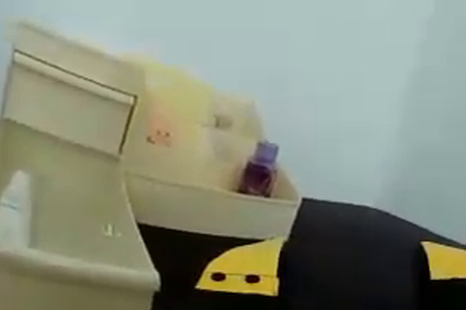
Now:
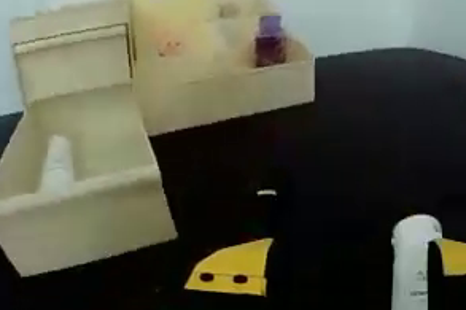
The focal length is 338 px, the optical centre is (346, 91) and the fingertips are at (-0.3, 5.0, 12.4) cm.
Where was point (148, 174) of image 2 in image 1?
[129, 278]
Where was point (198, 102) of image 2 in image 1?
[174, 205]
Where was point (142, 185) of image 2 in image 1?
[110, 286]
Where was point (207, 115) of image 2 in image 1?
[179, 221]
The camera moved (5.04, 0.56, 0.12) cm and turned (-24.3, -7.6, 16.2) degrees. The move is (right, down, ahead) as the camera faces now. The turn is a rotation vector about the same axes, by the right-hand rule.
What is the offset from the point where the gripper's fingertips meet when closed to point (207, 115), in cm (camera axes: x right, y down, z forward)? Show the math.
In image 1: (179, 221)
Lens distortion: too large to triangulate
Estimated depth ~ 34.7 cm
Right of the camera ~ -15.2 cm
Down from the camera ~ 2.6 cm
From the fingertips = (right, down, depth) - fingertips = (-15.2, 2.6, 34.7) - (-0.3, 5.0, 12.4) = (-14.9, -2.4, 22.3) cm
Between the fingers? no
